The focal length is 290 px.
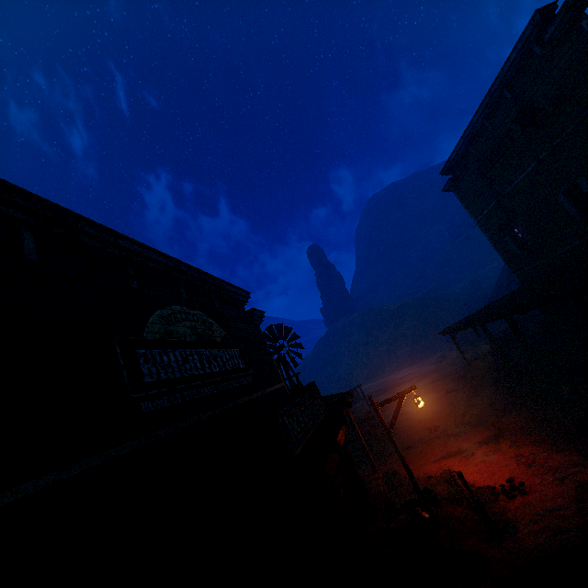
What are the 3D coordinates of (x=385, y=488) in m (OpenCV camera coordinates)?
(3.02, 6.43, 9.73)

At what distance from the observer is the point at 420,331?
163 ft

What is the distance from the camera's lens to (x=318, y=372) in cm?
7131

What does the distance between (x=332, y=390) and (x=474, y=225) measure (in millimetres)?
55954

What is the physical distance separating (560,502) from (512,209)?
46.6ft

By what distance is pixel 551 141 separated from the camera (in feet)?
40.8

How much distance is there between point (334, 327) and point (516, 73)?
2652 inches

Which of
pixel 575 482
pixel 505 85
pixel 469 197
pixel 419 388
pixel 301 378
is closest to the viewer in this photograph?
pixel 575 482

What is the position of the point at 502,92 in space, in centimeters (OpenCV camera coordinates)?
(948, -919, 1339)

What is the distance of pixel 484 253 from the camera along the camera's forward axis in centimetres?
6788

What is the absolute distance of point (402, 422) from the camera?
1827 cm

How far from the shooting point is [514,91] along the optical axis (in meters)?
13.0

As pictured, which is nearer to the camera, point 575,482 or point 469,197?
point 575,482

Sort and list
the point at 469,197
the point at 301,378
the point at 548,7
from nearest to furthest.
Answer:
the point at 548,7, the point at 469,197, the point at 301,378

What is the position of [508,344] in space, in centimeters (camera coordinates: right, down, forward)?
(1399, 333, 1917)

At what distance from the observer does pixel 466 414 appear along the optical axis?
1446 cm

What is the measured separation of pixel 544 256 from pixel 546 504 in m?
13.0

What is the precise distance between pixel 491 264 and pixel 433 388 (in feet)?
177

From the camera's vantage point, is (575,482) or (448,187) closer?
(575,482)

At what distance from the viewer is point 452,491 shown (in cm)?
857

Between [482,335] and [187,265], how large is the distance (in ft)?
112

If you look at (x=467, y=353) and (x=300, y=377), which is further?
(x=300, y=377)

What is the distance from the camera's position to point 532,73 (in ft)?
39.3
